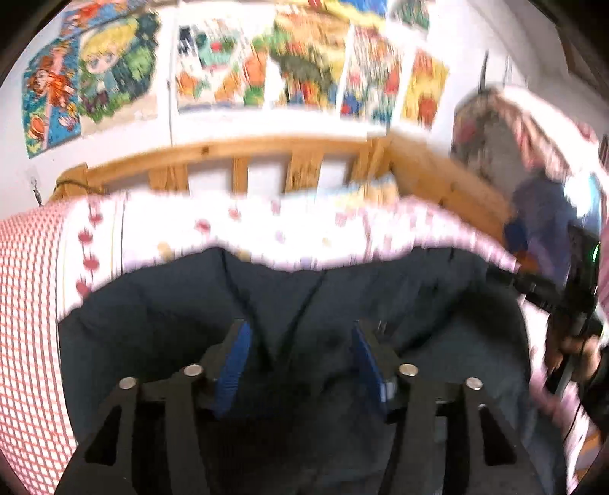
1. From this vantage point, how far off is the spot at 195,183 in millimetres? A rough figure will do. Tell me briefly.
Somewhere near 637 millimetres.
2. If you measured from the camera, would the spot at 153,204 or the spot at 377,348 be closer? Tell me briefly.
That would be the spot at 377,348.
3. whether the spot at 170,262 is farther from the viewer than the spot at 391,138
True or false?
False.
